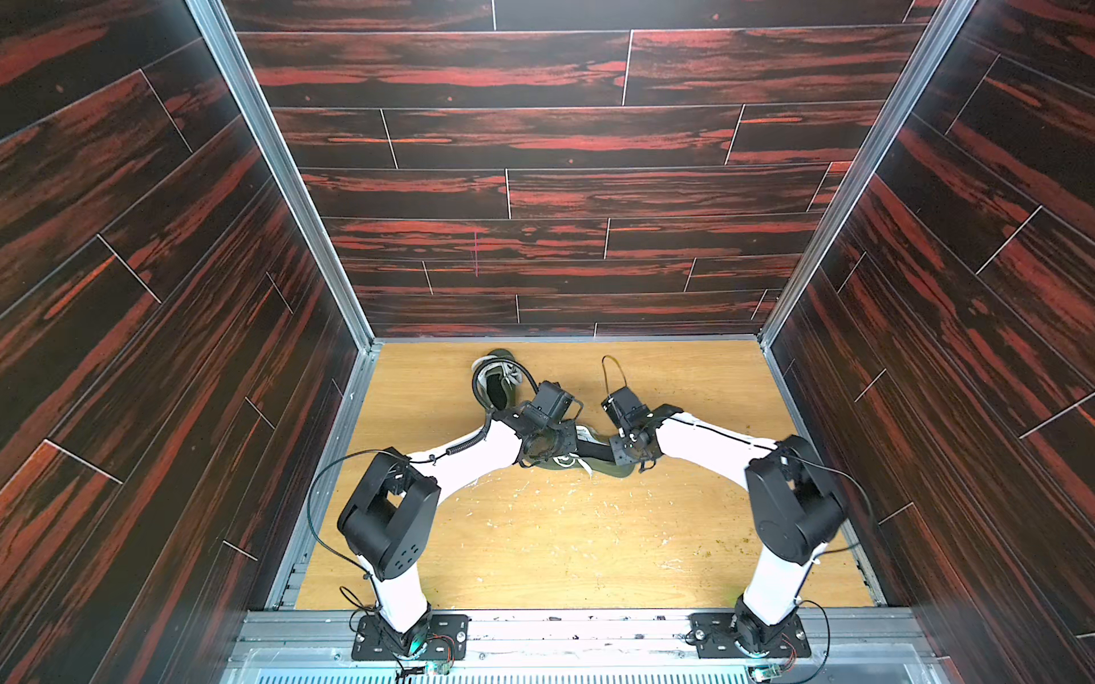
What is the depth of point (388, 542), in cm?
47.1
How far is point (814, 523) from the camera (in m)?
0.489
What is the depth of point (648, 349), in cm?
121.0
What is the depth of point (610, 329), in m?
1.241
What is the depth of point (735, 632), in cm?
73.3
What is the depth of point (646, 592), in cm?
80.6
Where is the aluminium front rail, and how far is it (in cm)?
(657, 636), 76.5 cm
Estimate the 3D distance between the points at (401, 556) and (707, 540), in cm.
64.8
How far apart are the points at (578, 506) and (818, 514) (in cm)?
50.2
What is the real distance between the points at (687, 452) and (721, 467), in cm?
6.3
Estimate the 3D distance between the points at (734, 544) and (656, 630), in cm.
23.7
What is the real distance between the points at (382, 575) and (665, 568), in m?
0.579
